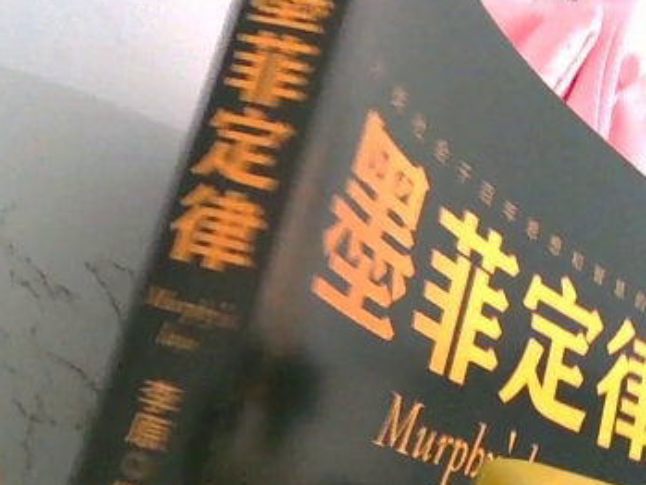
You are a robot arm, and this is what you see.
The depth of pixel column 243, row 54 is 8.3cm.
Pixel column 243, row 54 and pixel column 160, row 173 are 10.9cm apart.
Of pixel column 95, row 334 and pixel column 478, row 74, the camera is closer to pixel column 478, row 74.
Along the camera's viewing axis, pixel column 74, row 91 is 16.2cm out.
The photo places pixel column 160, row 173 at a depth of 18.6cm.
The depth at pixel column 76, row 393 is 16.8cm.
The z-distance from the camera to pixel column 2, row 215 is 14.8cm.
